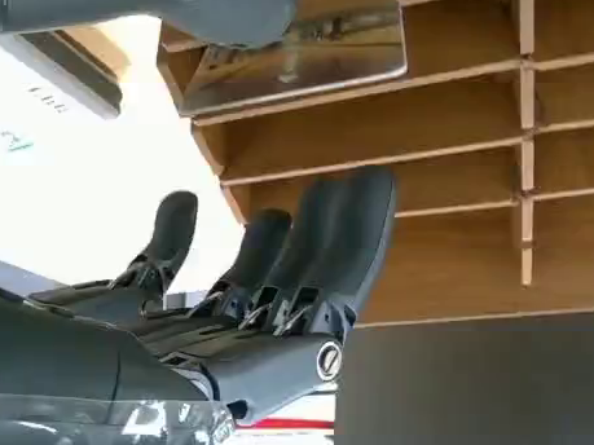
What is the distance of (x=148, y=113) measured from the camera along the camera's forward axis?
34.4 centimetres

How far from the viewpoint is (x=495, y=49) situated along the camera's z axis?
0.534ft

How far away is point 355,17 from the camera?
14.4cm

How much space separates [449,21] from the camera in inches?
6.82

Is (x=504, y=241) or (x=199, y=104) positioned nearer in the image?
(x=199, y=104)

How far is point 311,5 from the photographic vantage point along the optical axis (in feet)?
0.490

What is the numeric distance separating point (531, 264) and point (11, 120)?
0.889 feet

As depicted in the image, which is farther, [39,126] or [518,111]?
[39,126]

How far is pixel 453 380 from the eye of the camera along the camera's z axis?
32.6 cm

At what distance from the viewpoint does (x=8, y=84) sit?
0.271m

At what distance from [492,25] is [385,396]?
226 millimetres

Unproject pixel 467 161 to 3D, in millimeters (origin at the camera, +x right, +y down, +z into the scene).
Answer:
(64, -23, 210)

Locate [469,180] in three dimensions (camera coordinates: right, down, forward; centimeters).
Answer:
(6.4, -1.6, 20.7)

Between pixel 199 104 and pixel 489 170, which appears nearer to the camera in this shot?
pixel 199 104

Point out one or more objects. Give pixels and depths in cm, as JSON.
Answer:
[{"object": "pale printed card", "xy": [295, 58], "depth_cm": 14.2}]

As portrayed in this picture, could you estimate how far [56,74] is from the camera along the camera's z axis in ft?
0.898

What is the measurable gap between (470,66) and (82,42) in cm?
20.6

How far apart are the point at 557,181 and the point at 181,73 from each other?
0.133 metres
